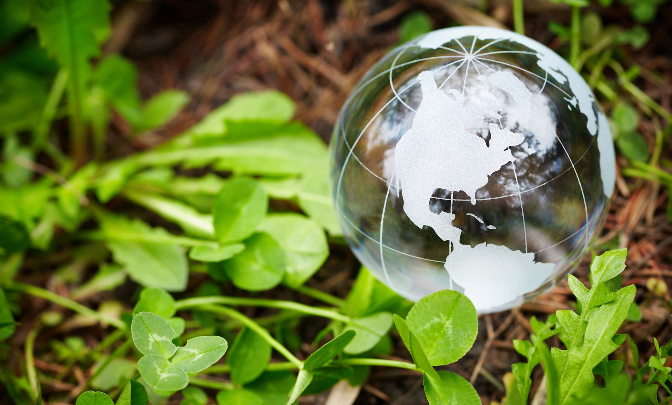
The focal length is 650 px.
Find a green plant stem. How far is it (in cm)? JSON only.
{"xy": [259, 303], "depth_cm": 17.0}
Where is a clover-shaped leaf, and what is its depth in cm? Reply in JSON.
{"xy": [444, 325], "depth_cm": 14.0}
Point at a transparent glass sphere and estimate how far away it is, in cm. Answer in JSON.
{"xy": [471, 166], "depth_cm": 13.4}
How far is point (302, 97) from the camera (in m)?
0.246
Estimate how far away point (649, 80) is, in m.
0.213
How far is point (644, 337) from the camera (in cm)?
16.4
